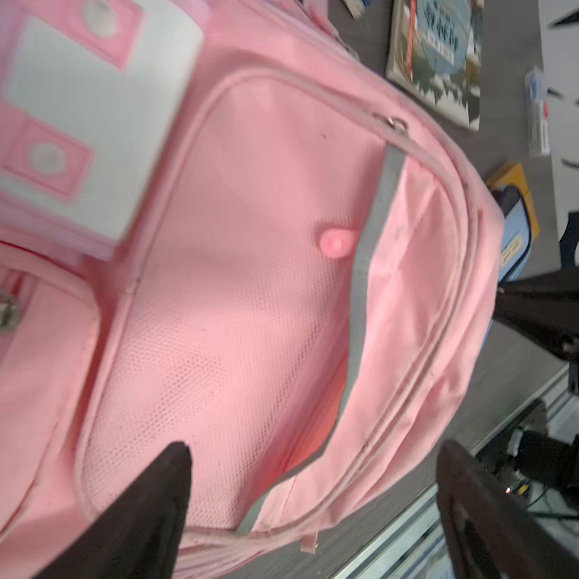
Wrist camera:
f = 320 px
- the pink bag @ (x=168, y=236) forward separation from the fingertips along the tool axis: 8.5 cm
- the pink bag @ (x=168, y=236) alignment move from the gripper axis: 6.5 cm left and 3.5 cm up
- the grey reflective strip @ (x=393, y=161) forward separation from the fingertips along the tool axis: 11.4 cm
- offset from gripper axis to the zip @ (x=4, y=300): 12.1 cm left and 2.2 cm up
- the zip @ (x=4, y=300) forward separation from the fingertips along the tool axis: 5.3 cm
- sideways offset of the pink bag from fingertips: 6.5 cm left
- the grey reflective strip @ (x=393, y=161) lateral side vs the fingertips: right
